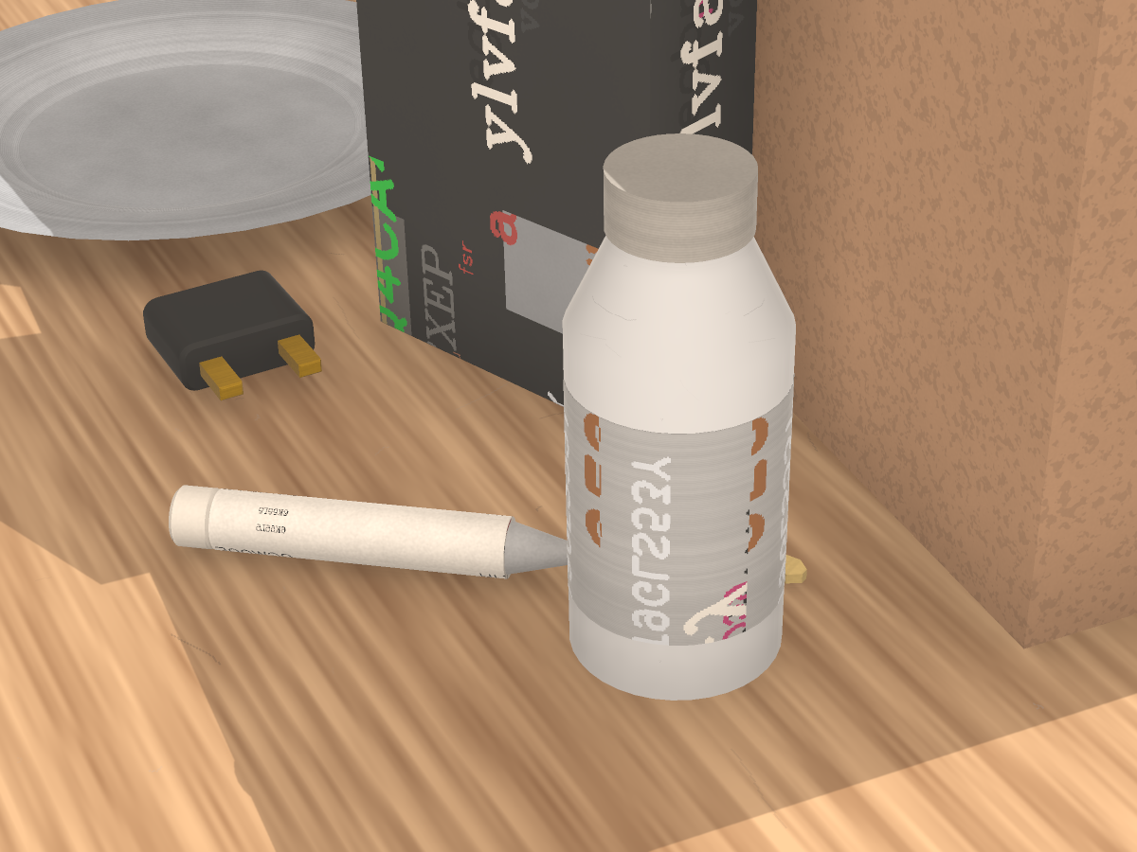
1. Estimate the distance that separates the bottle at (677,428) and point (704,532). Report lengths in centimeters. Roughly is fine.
3 centimeters
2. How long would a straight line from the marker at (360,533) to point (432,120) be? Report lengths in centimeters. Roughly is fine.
11 centimeters
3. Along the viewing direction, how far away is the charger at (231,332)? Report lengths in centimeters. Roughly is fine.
57 centimeters
